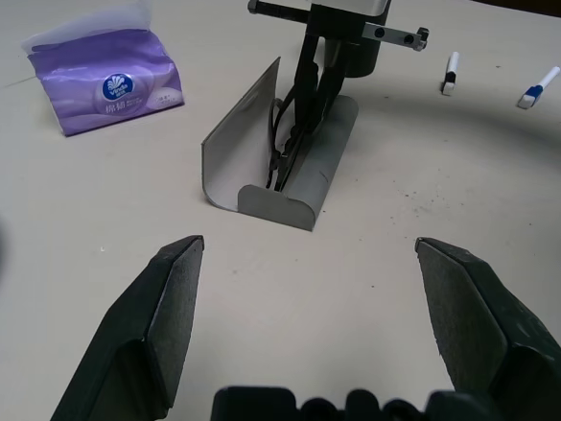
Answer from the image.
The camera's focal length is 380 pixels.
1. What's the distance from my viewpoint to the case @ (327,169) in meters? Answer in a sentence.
The estimated depth of the case @ (327,169) from the camera is 0.277 m.
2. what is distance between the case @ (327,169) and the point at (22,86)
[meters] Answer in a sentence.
The real-world distance between the case @ (327,169) and the point at (22,86) is approximately 0.364 m.
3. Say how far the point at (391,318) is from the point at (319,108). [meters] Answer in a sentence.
The point at (391,318) and the point at (319,108) sit about 0.152 m from each other.
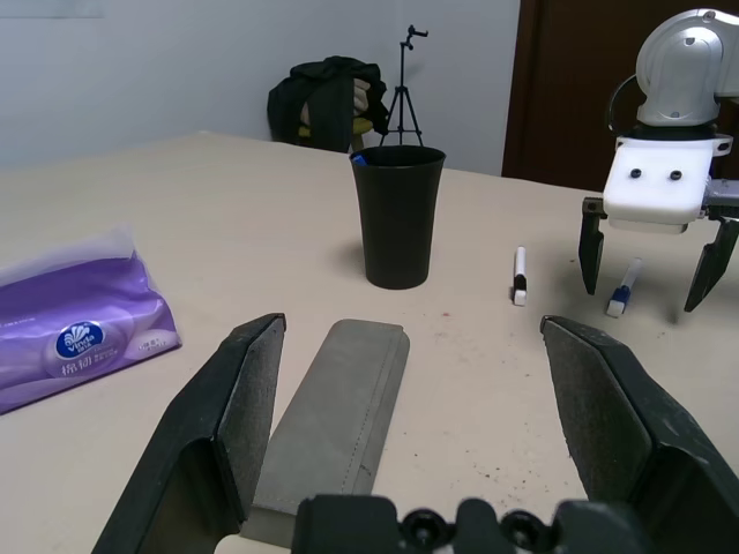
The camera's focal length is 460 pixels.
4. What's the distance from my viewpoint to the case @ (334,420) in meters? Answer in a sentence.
The estimated depth of the case @ (334,420) from the camera is 0.242 m.
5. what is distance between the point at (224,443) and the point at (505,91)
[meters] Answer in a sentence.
The real-world distance between the point at (224,443) and the point at (505,91) is approximately 2.291 m.
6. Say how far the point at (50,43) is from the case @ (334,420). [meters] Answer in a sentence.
The point at (50,43) and the case @ (334,420) sit about 1.418 m from each other.
